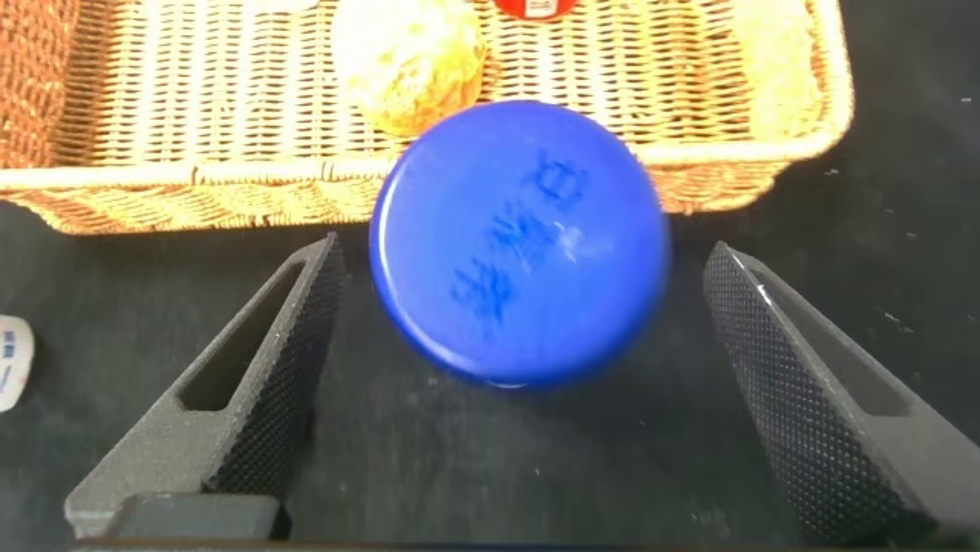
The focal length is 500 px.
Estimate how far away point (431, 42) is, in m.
0.220
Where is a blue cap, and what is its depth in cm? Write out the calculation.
Pixel: (522, 243)
Endpoints: (388, 178), (651, 309)
Size in the image = sqrt((651 - 388)**2 + (309 - 178)**2) = 294 px
Physical size ~ 5.1 cm
Depth = focal length * physical size / size in the image = 500 * 5.1 / 294 = 8.7 cm
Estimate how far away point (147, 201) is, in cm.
22.8
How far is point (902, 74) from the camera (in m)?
0.271
